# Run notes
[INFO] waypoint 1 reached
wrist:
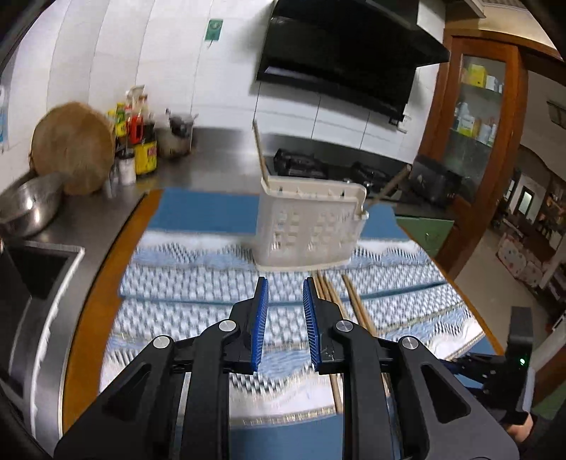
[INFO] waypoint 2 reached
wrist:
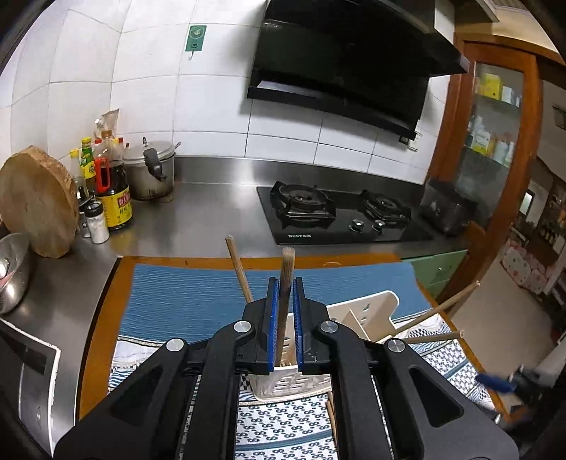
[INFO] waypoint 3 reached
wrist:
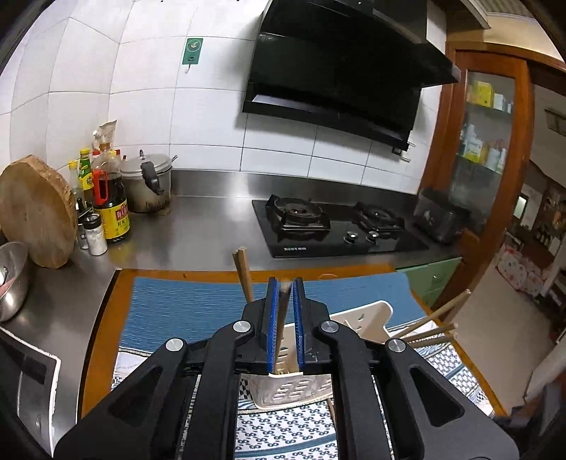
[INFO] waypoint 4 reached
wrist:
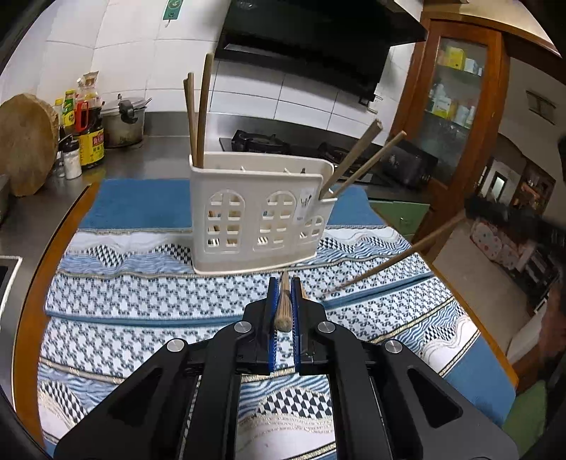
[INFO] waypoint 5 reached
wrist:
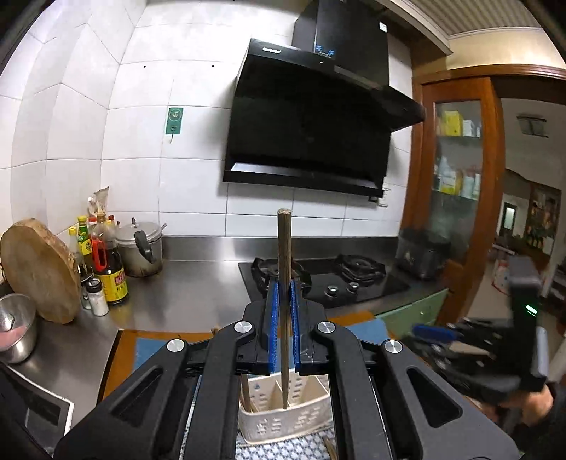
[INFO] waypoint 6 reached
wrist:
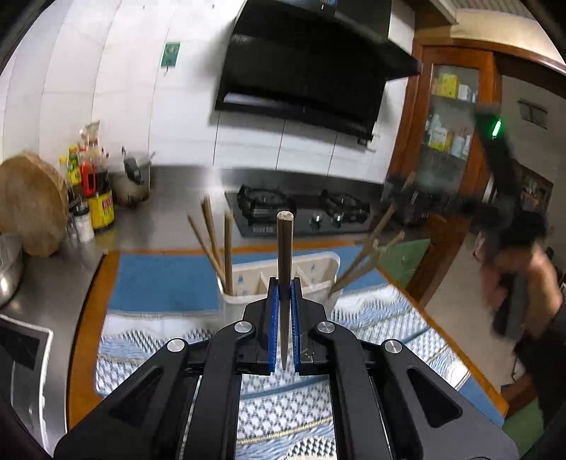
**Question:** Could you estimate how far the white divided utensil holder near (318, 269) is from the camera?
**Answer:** about 36.2cm

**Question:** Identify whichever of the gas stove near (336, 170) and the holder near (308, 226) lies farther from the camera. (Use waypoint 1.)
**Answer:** the gas stove

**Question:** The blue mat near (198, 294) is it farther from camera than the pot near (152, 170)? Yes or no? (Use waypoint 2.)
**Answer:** no

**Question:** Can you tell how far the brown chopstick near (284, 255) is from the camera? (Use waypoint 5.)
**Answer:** about 10.8cm

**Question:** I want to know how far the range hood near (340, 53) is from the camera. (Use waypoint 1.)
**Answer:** about 80.4cm

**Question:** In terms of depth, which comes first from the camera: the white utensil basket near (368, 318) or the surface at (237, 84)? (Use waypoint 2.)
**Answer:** the white utensil basket near (368, 318)

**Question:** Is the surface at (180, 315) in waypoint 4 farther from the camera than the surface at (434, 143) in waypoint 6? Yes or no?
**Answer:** no

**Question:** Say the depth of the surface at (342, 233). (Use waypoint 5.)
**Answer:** about 125.7cm

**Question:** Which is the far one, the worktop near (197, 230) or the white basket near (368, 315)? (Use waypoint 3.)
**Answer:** the worktop

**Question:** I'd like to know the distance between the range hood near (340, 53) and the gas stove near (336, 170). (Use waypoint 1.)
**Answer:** about 64.2cm

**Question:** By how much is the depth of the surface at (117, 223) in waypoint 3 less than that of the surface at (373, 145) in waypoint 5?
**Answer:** 57.3cm

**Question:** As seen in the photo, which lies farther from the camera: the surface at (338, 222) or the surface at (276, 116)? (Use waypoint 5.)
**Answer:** the surface at (338, 222)

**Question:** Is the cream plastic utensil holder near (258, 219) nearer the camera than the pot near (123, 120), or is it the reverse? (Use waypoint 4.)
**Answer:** the cream plastic utensil holder

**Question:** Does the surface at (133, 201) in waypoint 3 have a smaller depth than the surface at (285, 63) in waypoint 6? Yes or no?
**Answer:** yes

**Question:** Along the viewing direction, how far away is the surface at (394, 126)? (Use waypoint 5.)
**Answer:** about 100.7cm

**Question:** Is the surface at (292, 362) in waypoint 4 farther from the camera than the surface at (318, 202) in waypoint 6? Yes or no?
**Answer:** no

